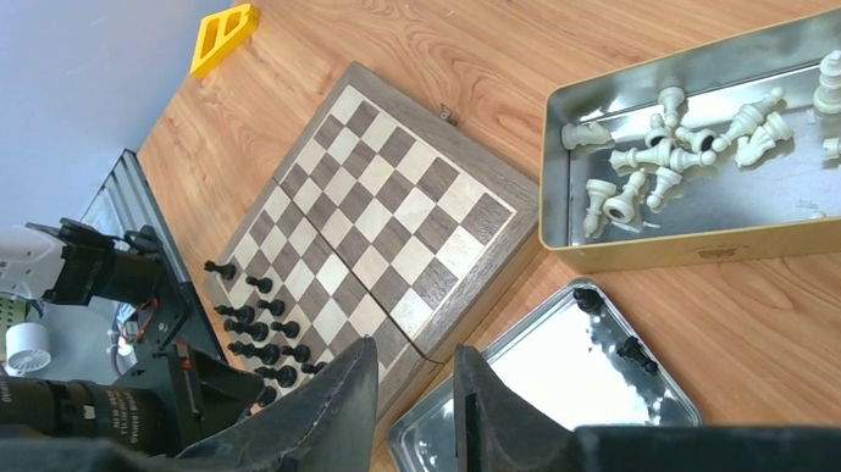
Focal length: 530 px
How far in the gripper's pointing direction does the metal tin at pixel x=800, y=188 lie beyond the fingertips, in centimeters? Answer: 14.8 cm
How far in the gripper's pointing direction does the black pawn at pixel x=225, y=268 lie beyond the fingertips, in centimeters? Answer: 27.7 cm
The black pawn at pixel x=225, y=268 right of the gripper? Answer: No
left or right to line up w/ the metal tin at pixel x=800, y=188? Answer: Right
